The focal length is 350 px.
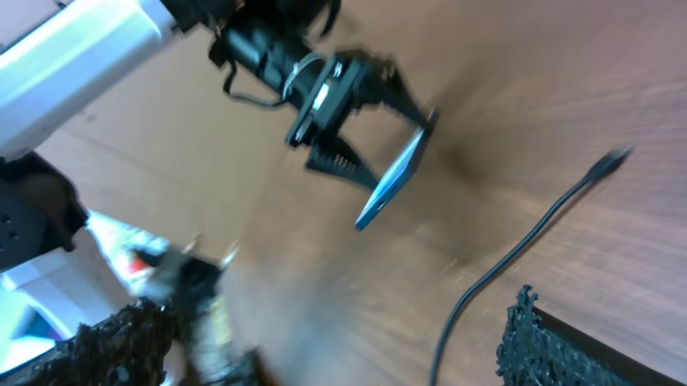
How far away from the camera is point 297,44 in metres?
0.306

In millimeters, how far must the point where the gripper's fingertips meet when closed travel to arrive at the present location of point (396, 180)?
180

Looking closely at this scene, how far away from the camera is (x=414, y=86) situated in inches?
21.78

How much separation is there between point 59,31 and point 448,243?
37.3 centimetres

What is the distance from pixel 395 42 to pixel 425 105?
261 mm

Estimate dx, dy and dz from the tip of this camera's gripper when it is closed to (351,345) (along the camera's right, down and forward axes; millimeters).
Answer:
(13, 142, 302)

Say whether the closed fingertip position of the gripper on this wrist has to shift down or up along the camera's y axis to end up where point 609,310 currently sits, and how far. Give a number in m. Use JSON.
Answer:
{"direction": "down", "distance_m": 0.041}

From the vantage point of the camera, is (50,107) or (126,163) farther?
(126,163)

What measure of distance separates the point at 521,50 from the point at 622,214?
0.234 meters

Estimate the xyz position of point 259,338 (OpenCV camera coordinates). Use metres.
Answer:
(-0.138, 0.251, 0.593)

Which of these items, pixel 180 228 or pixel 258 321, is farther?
pixel 180 228

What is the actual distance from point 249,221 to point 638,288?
0.847 meters

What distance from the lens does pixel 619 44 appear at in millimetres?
298

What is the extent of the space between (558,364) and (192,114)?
3.056ft

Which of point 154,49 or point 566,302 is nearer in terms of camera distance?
point 566,302

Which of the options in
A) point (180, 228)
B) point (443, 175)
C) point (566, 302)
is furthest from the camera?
point (180, 228)

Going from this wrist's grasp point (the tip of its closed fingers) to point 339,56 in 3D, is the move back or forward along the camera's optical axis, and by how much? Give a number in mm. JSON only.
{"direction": "forward", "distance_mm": 177}

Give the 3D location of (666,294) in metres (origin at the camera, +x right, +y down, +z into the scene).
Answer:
(0.191, 0.060, 0.203)

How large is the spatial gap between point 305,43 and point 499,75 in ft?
0.771

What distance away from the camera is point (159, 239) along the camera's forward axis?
0.896 meters

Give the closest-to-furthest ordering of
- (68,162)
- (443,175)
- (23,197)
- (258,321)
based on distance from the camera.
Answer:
(23,197) → (443,175) → (258,321) → (68,162)

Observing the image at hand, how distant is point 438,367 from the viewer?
0.298 meters

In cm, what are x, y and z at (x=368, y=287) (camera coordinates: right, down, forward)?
(3.4, 11.6, 42.1)

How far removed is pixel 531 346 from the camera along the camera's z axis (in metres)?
0.083

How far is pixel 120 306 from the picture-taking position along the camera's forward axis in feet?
1.124

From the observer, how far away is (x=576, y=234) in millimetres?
257

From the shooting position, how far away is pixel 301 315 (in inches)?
20.32
